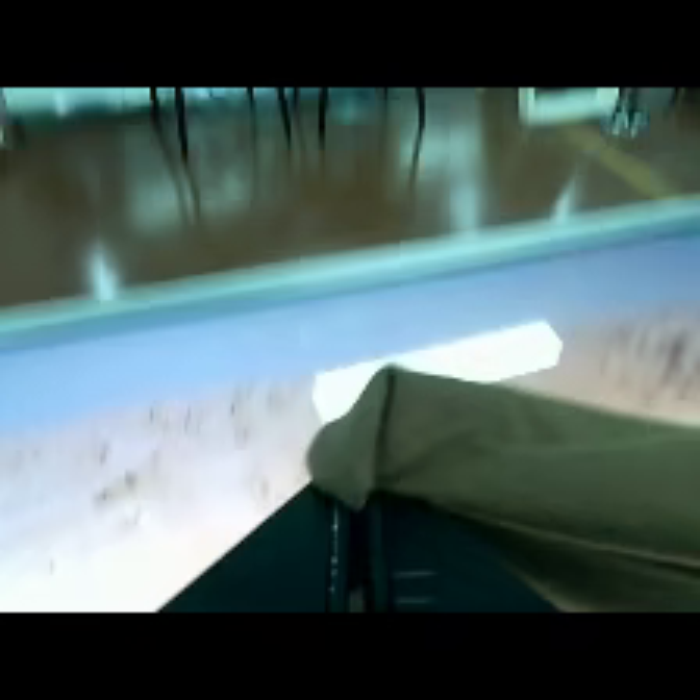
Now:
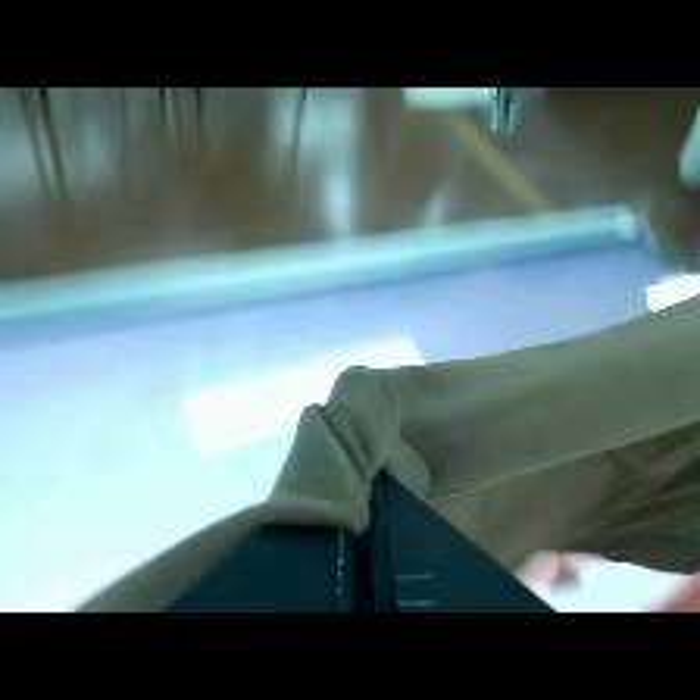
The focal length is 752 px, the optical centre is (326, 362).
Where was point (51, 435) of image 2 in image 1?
[185, 373]
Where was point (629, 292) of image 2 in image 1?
out of view
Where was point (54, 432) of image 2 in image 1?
[188, 371]
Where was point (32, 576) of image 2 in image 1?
[170, 495]
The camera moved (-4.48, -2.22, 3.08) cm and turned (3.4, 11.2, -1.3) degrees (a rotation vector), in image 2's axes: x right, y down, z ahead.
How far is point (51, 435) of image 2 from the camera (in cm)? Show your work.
In image 1: (185, 373)
Lens distortion: small
Corrected for the turn = (185, 373) rotated by (-3.4, -11.2, 1.3) degrees = (24, 415)
Parallax in x = 24 − 51 = -27 px
Pixels from centre = 24 − 326 = -302 px
Depth = (focal length × move right − pixels from centre × move ahead) ÷ parallax = (752 × (-4.48) − (-302) × 3.08) ÷ (-27) = (-3368.96 − (-930.16)) ÷ (-27) = -2438.8 ÷ (-27) = 90.3 cm
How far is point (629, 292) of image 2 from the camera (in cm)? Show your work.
In image 1: out of view, so can't triangulate
Estimated depth ≈ 126.8 cm
